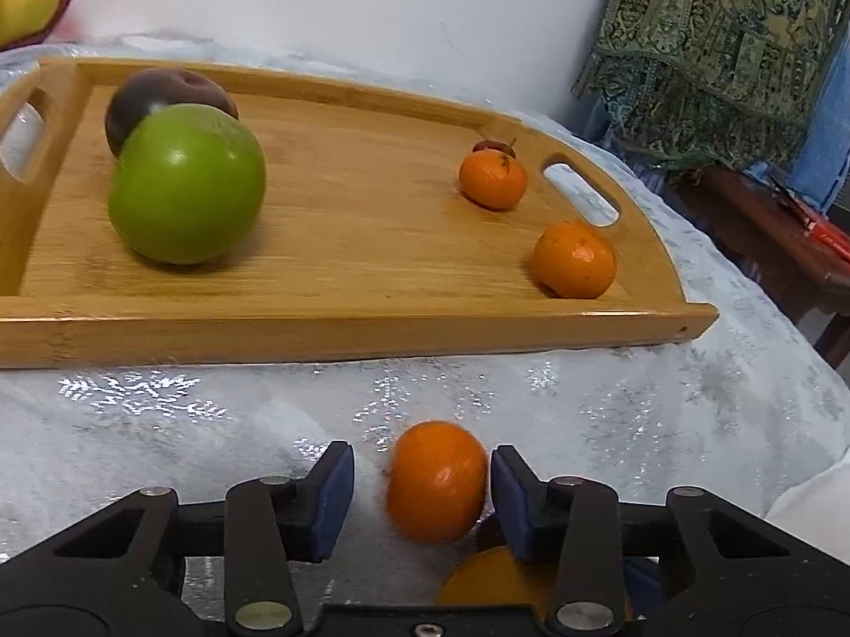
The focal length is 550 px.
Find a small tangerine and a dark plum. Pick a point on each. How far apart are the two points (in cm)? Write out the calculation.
Small tangerine: at (437, 480), depth ≈ 13.9 cm
Dark plum: at (165, 95), depth ≈ 20.7 cm
Gap across the image ≈ 18.4 cm
Depth gap = 20.7 − 13.9 = 6.8 cm
Total distance = √(gap across the image² + depth gap²) = √(18.4² + 6.8²) = 19.6 cm
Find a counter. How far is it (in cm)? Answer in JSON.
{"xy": [62, 441], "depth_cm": 13.5}
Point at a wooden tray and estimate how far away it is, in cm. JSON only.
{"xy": [298, 339], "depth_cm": 17.8}
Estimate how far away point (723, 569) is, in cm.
6.4
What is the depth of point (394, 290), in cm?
23.0
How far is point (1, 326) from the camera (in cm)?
12.6
